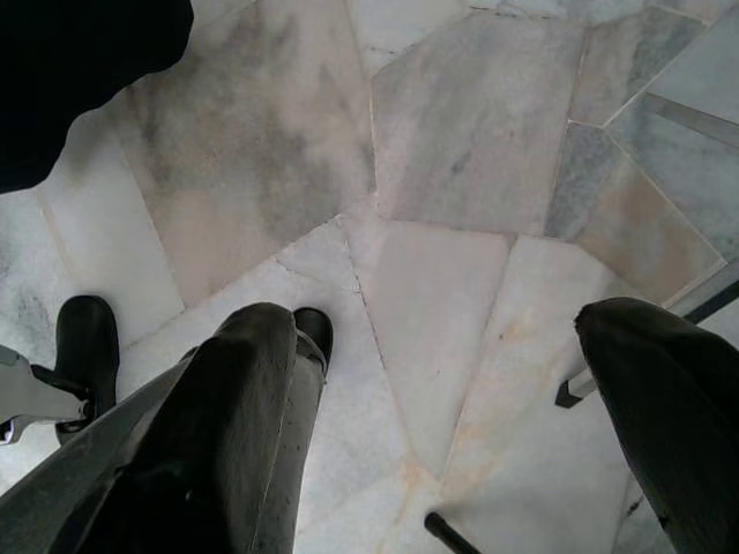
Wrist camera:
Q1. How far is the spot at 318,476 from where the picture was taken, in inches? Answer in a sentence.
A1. The spot at 318,476 sits 24.1 inches from the camera.

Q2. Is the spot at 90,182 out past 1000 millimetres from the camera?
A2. no

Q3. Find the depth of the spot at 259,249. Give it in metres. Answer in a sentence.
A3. The spot at 259,249 has a depth from the camera of 0.603 metres.

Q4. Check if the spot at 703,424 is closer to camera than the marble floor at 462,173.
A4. yes

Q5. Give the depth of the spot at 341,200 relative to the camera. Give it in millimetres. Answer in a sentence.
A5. Along the camera's viewing axis, the spot at 341,200 is 608 millimetres out.

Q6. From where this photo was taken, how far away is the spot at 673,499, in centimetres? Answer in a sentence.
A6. In this image, the depth of the spot at 673,499 is roughly 7.2 centimetres.

